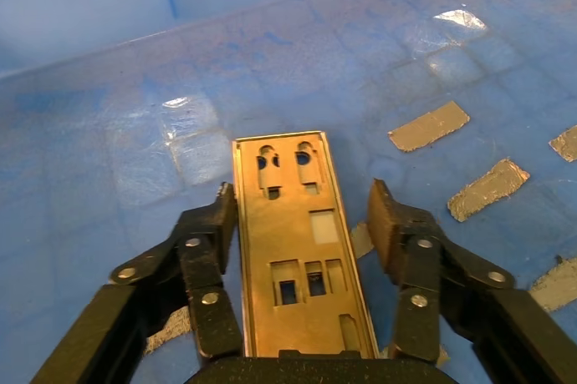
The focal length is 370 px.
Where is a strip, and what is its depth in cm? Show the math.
Location: (506, 177)
Edges: (478, 178), (495, 200)
Size in the image = √((495 - 478)² + (200 - 178)²) = 28 px
Actual size ≈ 1.4 cm
Depth = focal length × actual size / size in the image = 370 × 1.4 / 28 = 18.5 cm
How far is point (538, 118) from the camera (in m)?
0.209
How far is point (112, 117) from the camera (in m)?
0.220
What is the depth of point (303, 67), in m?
0.239
